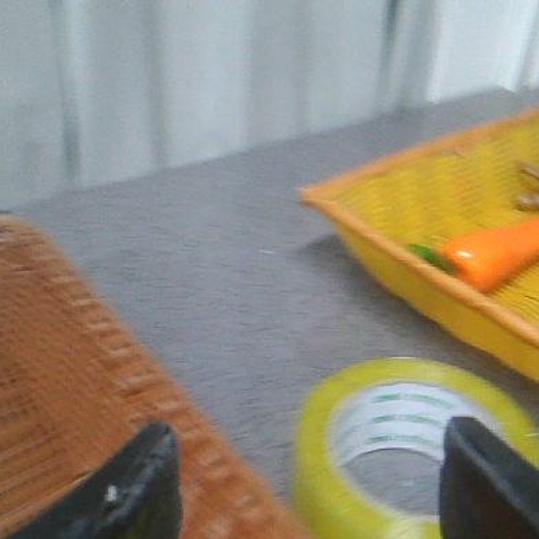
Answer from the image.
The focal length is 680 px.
Q1. Name the horizontal side of the yellow tape @ [381, 403], as seen in the picture, where the gripper is.
A1. left

Q2. Hey, how would you shift the yellow tape @ [381, 403] so it ends up where the orange carrot @ [485, 257] is? Use the camera's left/right, up/down and forward/back.
A2. right 7.7 centimeters, then up 8.0 centimeters, then forward 9.7 centimeters

Q3. Keeping the brown wicker basket @ [7, 382] where it is, which way must the orange carrot @ [485, 257] be moved to reach it, right or left?
A3. left

